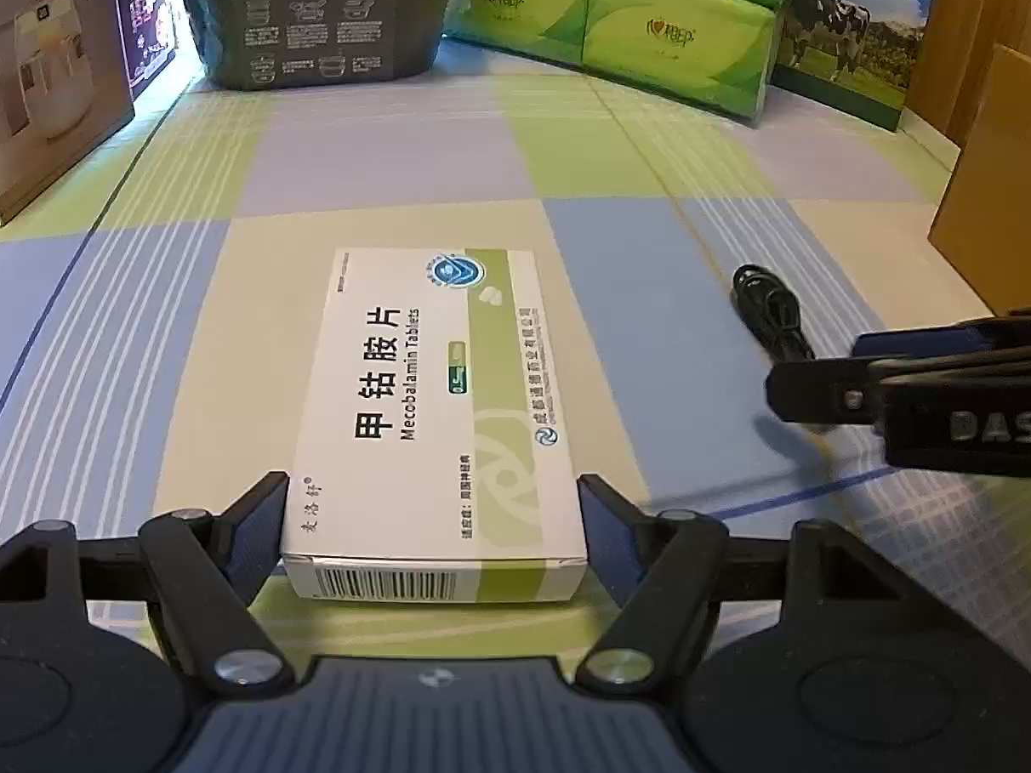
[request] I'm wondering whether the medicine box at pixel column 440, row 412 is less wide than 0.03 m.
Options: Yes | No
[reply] No
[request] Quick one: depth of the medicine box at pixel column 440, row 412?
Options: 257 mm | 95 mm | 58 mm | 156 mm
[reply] 156 mm
